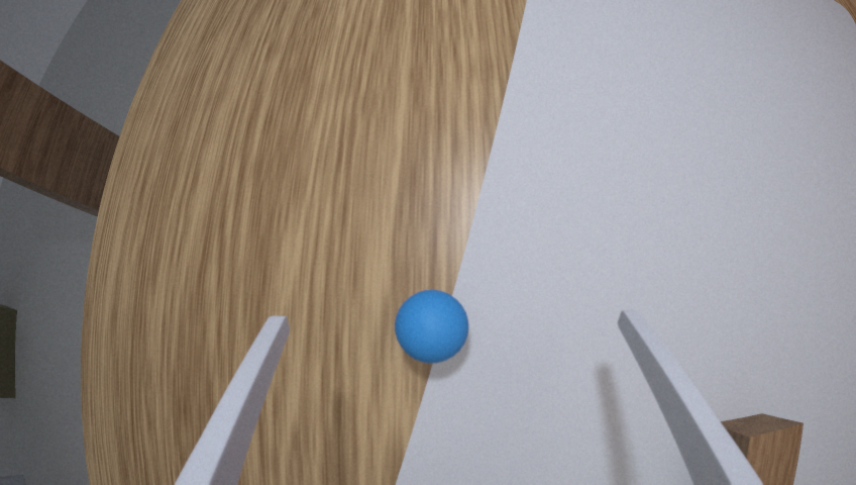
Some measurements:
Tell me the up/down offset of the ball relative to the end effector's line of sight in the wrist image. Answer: 0.8 inches down.
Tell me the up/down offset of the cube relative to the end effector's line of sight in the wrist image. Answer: 1.8 inches down.
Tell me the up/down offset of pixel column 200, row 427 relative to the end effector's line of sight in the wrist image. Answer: 4.4 inches down.
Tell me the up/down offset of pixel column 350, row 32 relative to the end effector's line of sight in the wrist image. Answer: 3.8 inches up.
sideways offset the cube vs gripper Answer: 5.3 inches to the right.
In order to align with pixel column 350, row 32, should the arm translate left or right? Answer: Left.
